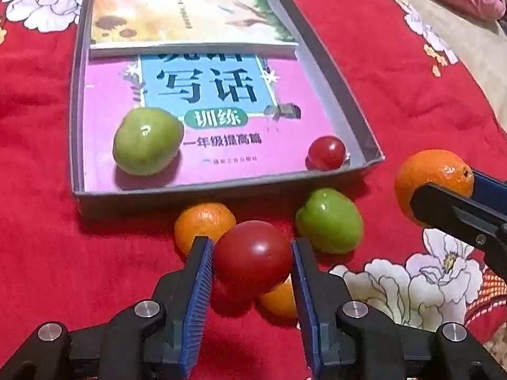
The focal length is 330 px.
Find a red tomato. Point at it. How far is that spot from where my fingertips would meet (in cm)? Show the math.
Where the fingertips would meet: pixel (254, 247), depth ≈ 13.1 cm
Red tomato: pixel (251, 257), depth ≈ 10.5 cm
Ahead = object depth - fingertip depth = 10.5 - 13.1 = -2.6 cm
Right of the fingertips ≈ -0.1 cm
Down from the fingertips ≈ -0.3 cm
Total distance = √(ahead² + right² + down²) = √((-2.6)² + (-0.1)² + (-0.3)²) = 2.6 cm
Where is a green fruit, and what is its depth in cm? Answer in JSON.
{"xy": [328, 219], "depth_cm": 21.9}
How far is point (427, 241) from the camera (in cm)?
25.5
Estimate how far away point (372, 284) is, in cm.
23.1
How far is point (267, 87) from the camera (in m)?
0.30
